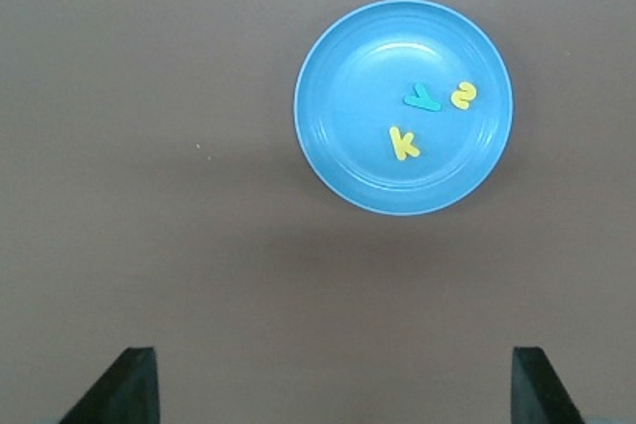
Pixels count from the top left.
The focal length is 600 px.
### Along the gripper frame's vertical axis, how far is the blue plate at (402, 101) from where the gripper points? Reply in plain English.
The up/down move of the end effector in its own frame that lines it up with the blue plate at (402, 101) is 5.6 centimeters up.

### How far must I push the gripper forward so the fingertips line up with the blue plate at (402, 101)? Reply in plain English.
Moving straight along its axis, the tool tip reaches the level of the blue plate at (402, 101) after 40.4 centimeters.

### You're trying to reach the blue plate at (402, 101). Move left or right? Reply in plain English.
Aligning the TCP with the blue plate at (402, 101) requires a shift to the right.

